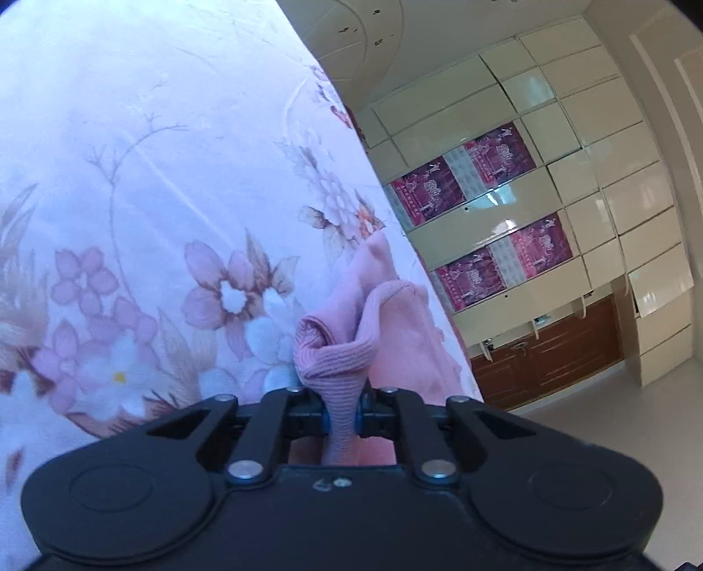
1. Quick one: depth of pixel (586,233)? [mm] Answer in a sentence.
The camera sees pixel (586,233) at a depth of 1907 mm.
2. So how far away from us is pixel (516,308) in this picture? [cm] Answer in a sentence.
From the lens, pixel (516,308) is about 229.1 cm away.
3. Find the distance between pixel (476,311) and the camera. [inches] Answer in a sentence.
From where the picture was taken, pixel (476,311) is about 94.3 in away.
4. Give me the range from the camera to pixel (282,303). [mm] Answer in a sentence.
The z-distance from the camera to pixel (282,303) is 156 mm.
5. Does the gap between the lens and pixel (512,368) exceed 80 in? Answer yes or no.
Yes
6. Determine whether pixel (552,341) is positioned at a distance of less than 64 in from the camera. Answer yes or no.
No
